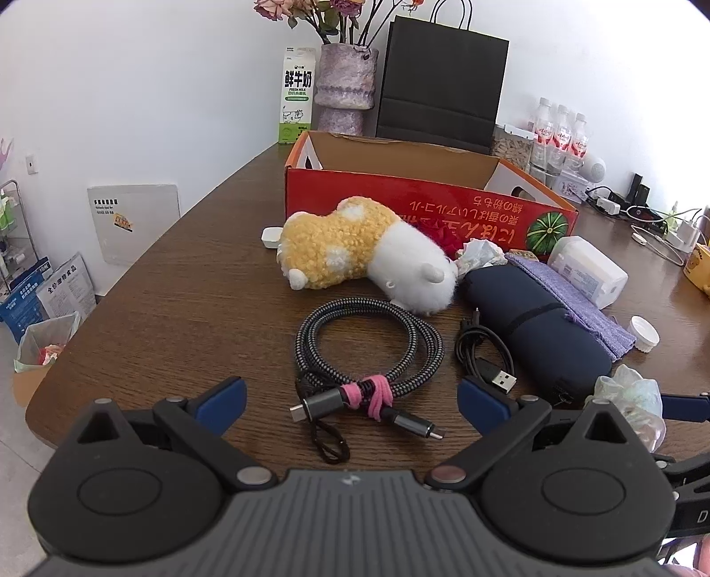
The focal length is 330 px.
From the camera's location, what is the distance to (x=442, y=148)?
1.578 ft

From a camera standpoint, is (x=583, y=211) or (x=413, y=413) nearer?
(x=413, y=413)

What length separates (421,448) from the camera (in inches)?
6.34

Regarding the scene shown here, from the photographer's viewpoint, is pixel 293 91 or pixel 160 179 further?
pixel 160 179

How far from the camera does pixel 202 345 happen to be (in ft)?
0.663

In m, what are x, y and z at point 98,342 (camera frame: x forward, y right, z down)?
(0.188, -0.184, 0.033)

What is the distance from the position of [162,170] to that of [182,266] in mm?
797

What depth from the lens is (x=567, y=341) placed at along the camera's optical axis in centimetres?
19.5

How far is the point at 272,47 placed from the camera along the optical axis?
2.073 ft

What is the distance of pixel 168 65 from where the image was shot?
25.31 inches

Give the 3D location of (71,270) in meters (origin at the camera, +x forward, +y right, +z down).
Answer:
(0.991, -1.148, -0.110)

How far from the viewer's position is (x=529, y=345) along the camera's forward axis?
20.2 centimetres

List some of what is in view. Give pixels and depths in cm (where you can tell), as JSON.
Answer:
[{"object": "milk carton", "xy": [296, 96], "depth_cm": 62.9}, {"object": "bin", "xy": [37, 343]}, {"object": "black paper bag", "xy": [444, 80], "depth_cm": 57.5}, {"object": "red cardboard box", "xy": [400, 202], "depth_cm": 30.2}, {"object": "thin black USB cable", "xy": [486, 355]}, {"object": "navy pouch", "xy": [533, 324], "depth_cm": 21.0}]

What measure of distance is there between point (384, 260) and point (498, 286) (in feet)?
0.307

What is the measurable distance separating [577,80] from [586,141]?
175 millimetres

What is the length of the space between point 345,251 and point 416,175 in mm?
338

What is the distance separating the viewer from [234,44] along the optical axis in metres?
0.621

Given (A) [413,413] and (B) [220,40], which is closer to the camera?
(A) [413,413]
